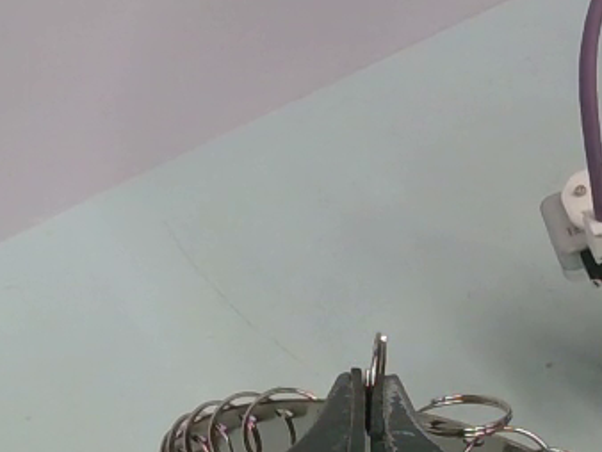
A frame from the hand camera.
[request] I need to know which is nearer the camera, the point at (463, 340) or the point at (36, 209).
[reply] point at (463, 340)
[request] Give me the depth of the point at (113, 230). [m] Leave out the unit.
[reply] 0.692
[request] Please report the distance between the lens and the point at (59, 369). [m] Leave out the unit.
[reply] 0.563
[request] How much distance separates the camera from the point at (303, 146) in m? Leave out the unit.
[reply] 0.735
